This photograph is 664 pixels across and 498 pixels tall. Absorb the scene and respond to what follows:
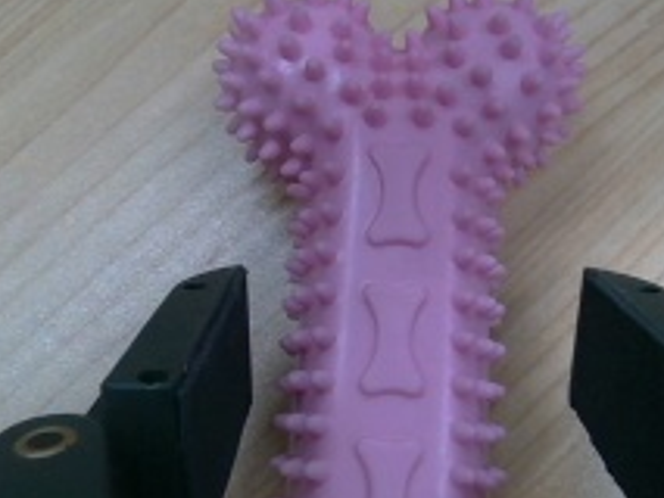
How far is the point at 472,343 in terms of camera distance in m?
0.078

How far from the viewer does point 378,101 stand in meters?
0.089

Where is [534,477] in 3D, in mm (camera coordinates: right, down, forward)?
(34, 39, 112)

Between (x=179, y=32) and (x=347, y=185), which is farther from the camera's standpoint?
(x=179, y=32)

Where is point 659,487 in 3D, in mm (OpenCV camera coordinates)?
(37, 27, 73)

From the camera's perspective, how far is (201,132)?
0.435 feet

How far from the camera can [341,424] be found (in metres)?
0.075

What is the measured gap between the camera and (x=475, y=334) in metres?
0.079

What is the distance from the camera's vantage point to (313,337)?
0.079 meters

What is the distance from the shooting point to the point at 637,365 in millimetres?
77

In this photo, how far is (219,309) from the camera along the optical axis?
85 millimetres

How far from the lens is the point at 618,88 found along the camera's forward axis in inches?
5.13

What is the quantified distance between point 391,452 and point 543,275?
6.0 centimetres

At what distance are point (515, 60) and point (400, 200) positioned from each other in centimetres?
2.5

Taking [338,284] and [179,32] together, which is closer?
[338,284]

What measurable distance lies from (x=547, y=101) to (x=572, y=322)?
0.045m

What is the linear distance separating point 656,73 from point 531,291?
0.051 m

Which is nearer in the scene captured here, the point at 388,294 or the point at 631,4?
the point at 388,294

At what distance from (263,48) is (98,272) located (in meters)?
0.057

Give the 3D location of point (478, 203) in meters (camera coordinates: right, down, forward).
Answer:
(0.019, -0.006, 0.085)

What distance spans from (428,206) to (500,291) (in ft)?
0.142
